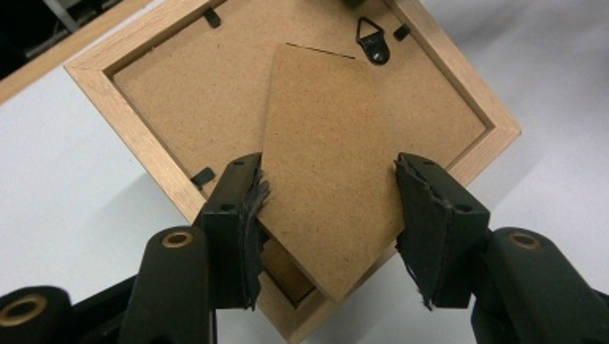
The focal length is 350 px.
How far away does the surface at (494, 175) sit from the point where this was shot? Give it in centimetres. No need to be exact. 15 centimetres
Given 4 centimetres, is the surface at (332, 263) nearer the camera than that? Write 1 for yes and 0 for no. 0
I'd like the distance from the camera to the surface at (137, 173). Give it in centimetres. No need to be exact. 21 centimetres
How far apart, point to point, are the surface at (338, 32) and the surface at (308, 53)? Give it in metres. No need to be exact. 0.02 metres
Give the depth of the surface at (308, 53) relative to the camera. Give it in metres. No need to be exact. 0.11 metres
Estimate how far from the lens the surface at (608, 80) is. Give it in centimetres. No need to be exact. 16 centimetres
